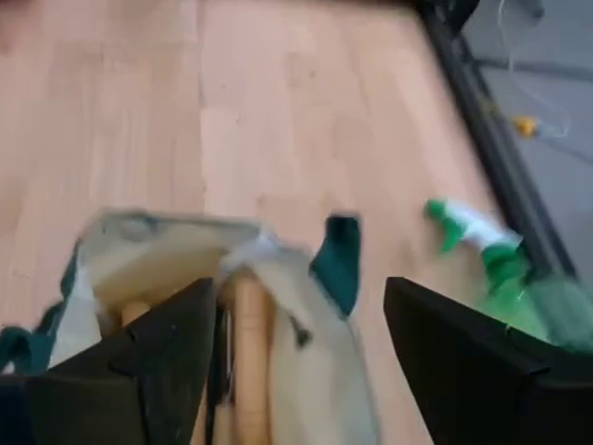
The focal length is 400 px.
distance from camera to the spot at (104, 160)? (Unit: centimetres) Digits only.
32.6

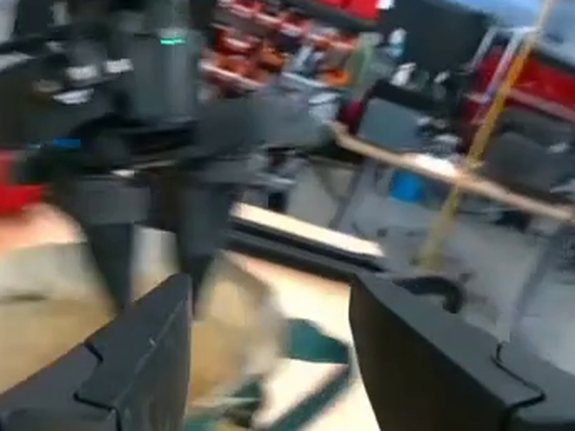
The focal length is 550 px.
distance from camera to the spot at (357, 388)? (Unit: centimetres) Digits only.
51.8

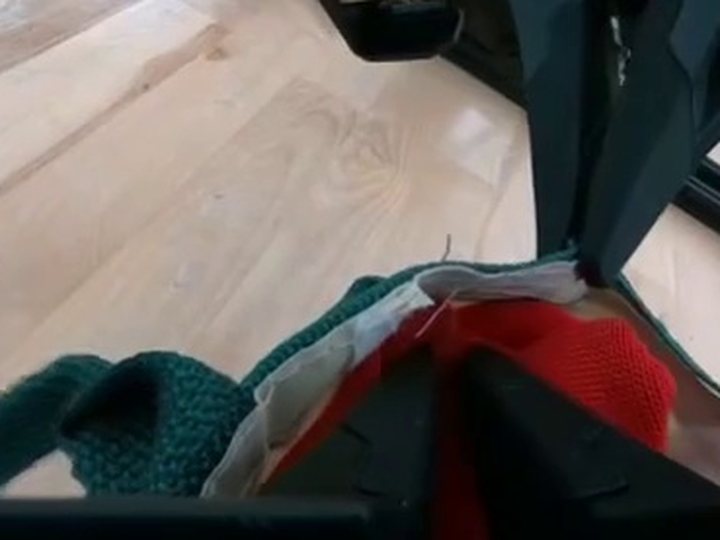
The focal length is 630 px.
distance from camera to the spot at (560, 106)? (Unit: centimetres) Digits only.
12.0

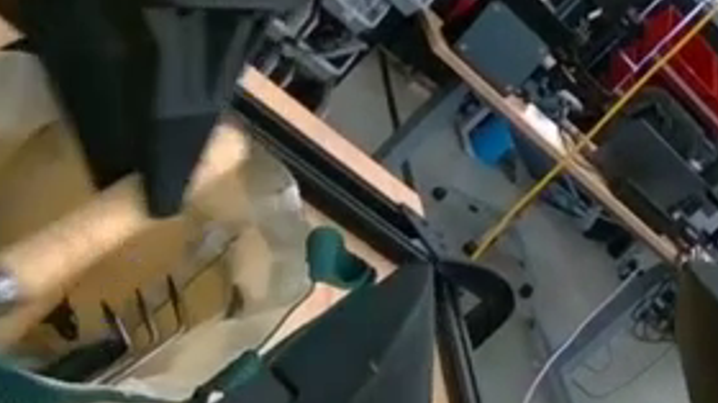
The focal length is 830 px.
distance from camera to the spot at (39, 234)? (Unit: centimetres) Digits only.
25.1

